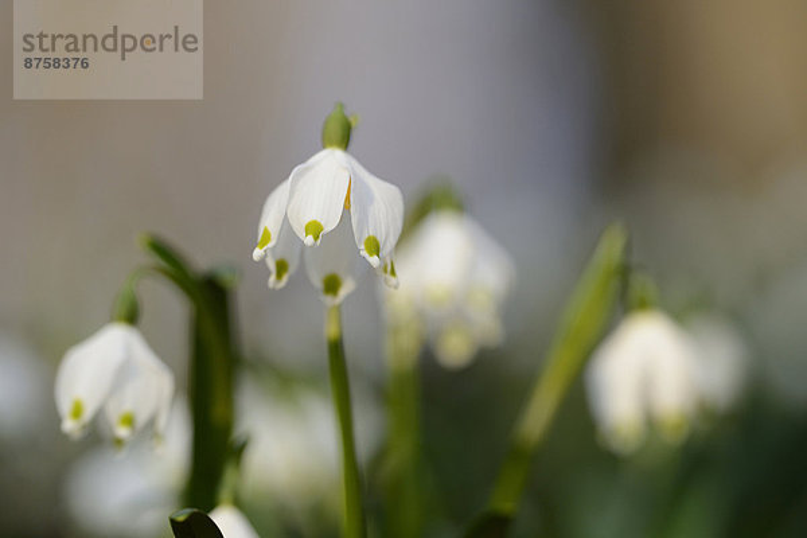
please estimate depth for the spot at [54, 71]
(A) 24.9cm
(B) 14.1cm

A

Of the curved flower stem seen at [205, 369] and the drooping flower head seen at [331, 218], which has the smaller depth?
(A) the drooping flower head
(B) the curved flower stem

A

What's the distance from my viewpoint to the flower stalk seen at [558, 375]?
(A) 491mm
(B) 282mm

B

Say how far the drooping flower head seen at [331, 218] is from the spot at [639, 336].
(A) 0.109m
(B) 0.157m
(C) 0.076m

A

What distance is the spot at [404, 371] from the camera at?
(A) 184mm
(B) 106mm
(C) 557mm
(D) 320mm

D

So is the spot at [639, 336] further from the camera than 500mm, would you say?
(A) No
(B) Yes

A

